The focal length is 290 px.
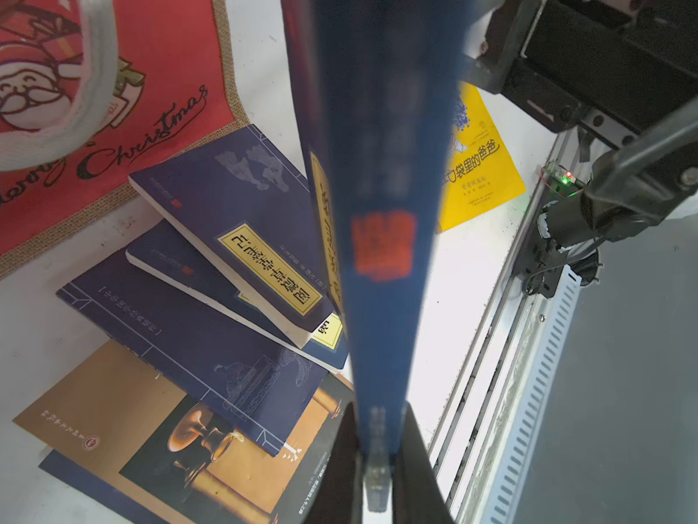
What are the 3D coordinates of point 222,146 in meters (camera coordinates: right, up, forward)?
(-0.125, 0.106, 0.292)

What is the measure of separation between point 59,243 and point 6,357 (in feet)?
0.296

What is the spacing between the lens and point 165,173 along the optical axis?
0.261m

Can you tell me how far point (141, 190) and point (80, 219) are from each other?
2.32 inches

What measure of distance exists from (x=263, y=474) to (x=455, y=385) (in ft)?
0.753

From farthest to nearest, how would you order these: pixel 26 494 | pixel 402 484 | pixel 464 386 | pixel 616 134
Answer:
1. pixel 464 386
2. pixel 26 494
3. pixel 616 134
4. pixel 402 484

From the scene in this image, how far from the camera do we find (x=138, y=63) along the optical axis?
0.644ft

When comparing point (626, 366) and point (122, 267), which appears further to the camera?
point (626, 366)

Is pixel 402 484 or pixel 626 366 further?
pixel 626 366

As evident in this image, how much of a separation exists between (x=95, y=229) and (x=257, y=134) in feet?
0.567

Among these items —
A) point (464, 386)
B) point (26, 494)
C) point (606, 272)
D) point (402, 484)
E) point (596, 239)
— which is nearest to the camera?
point (402, 484)

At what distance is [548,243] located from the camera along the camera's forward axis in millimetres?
444

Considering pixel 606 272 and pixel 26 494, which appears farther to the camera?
pixel 606 272

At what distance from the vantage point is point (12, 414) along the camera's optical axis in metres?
0.216

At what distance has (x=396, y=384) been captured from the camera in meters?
0.061

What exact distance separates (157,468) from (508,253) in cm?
45.9

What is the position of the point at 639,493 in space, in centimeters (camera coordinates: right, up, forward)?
(39.4, -29.4, 38.7)

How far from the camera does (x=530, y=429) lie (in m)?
0.360

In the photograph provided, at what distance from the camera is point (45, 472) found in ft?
0.696

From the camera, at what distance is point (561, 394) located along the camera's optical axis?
0.390 metres

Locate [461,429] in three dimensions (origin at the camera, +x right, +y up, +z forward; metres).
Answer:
(0.131, -0.183, 0.335)

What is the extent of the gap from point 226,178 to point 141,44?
0.355ft

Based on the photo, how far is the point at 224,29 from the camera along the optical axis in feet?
0.733
